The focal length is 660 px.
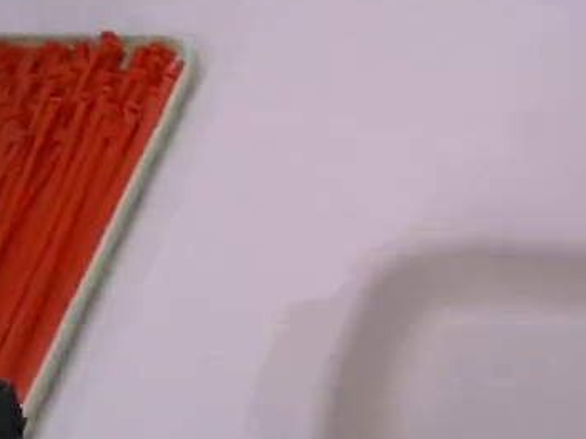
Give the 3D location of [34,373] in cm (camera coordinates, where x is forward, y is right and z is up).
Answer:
(33.0, -12.5, -7.4)

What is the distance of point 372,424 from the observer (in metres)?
0.273

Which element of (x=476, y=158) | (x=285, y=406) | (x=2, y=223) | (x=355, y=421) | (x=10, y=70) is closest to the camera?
(x=355, y=421)

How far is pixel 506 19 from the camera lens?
372 millimetres

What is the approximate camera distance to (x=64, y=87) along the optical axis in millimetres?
432

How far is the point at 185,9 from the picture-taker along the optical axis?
46.3cm

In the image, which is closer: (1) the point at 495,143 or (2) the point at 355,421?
(2) the point at 355,421

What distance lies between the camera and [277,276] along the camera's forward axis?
328 millimetres

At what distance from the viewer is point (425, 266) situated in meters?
0.275

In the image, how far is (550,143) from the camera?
1.051 feet

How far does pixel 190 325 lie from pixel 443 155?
15.4 centimetres

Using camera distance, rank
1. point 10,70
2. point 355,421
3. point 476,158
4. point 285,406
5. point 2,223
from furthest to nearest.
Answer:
point 10,70, point 2,223, point 476,158, point 285,406, point 355,421

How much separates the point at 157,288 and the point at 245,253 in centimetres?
4.9

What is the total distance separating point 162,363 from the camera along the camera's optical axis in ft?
1.058

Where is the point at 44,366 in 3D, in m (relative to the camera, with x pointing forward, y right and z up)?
(0.328, -0.120, -0.071)

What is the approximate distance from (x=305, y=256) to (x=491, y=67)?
15.1cm

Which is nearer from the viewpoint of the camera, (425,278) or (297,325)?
(425,278)

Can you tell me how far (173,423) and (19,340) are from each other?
0.321 feet

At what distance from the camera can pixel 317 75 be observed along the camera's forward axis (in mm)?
392

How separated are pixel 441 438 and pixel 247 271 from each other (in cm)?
12.4

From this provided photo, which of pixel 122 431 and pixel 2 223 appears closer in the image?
pixel 122 431

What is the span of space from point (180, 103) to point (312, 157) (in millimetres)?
104

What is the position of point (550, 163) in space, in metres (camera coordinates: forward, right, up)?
(0.315, 0.127, 0.028)
